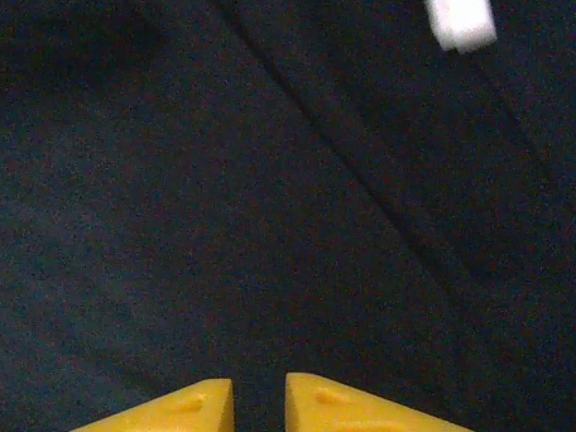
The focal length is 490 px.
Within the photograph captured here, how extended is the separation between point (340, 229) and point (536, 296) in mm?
46

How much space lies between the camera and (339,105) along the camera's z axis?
118mm

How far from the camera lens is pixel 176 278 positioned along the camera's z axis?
0.127m

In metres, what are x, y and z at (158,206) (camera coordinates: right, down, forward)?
(-0.034, -0.002, 0.127)

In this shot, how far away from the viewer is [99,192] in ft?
0.426

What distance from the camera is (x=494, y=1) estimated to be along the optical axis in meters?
0.112

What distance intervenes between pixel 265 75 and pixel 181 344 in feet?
0.236

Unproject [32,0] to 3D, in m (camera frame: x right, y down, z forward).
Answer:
(-0.071, -0.060, 0.131)

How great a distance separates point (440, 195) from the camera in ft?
0.378

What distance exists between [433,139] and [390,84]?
0.016 metres

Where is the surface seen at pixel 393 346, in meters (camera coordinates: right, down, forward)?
(0.025, 0.031, 0.119)

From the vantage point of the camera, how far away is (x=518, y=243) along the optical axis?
11.3 centimetres

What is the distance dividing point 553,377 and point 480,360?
0.051 feet

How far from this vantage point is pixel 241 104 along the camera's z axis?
12.2 centimetres

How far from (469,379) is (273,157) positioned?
0.069 m

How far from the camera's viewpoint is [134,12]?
0.414 feet

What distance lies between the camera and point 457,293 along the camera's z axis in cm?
11.6
